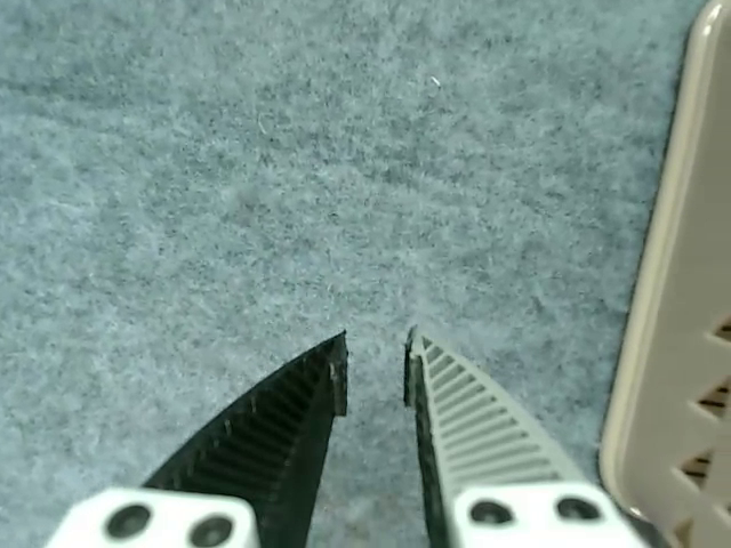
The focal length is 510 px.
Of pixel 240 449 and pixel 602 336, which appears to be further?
pixel 602 336

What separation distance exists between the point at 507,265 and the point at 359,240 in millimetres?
40

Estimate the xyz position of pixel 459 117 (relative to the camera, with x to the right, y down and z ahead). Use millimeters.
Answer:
(25, -41, 133)

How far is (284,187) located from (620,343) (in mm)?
99

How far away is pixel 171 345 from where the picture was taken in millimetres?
143

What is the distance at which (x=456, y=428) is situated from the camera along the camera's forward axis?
9.4cm

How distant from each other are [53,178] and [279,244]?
0.206 feet

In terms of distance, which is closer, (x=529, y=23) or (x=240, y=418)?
(x=240, y=418)

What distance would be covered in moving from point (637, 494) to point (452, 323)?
6.2cm

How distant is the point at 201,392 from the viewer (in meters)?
0.144

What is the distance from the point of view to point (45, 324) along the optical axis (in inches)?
5.64

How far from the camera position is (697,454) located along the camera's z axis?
0.350 feet

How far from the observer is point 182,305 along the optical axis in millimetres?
141

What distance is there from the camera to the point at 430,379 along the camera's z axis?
4.28 inches

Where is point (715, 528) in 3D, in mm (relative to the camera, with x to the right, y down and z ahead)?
(66, 48, 97)

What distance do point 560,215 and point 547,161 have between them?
1.4 cm

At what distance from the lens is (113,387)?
0.475 feet

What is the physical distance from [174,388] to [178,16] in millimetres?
98

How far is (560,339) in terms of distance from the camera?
13.9 centimetres

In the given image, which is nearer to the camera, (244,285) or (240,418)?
(240,418)

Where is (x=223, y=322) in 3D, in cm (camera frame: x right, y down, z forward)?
(-3.9, 1.3, 14.1)
